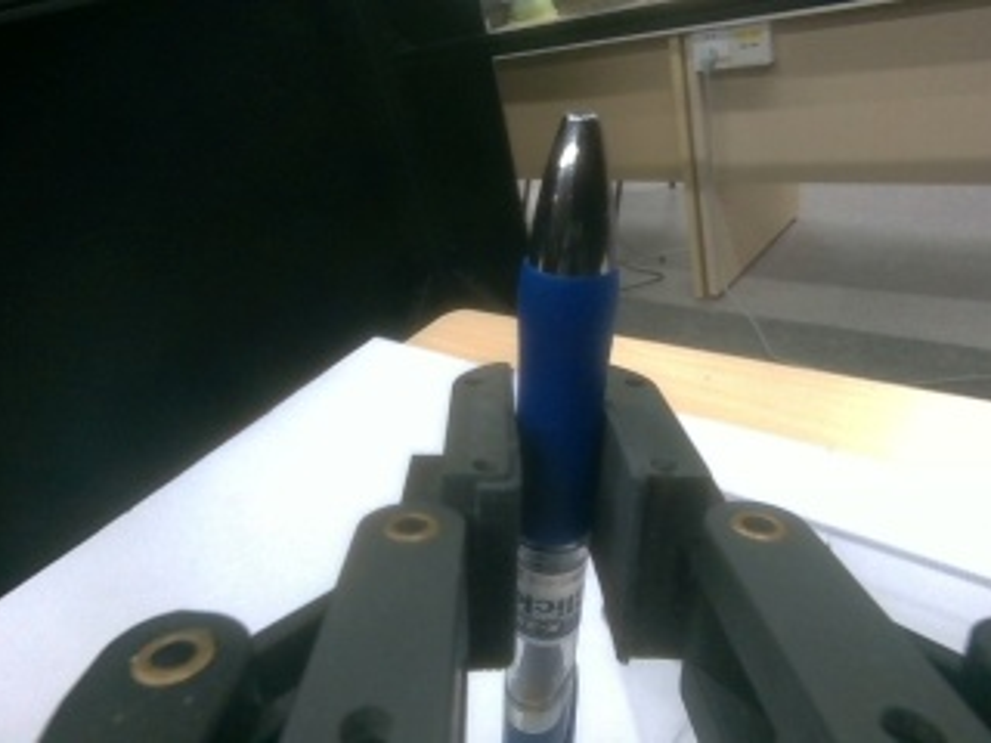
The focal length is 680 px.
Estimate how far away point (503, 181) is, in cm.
138.0
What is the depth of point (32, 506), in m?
0.902
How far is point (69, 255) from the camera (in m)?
0.909
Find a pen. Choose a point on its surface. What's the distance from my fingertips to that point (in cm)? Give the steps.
Where the fingertips would meet: at (541, 410), depth: about 11.2 cm
Pen: at (568, 270), depth: about 7.9 cm
Ahead = object depth - fingertip depth = 7.9 - 11.2 = -3.3 cm
Right of the fingertips: about 0.0 cm
Down from the fingertips: about -1.8 cm
Straight-line distance = sqrt(ahead^2 + right^2 + down^2) = sqrt((-3.3)^2 + 0.0^2 + (-1.8)^2) = 3.8 cm
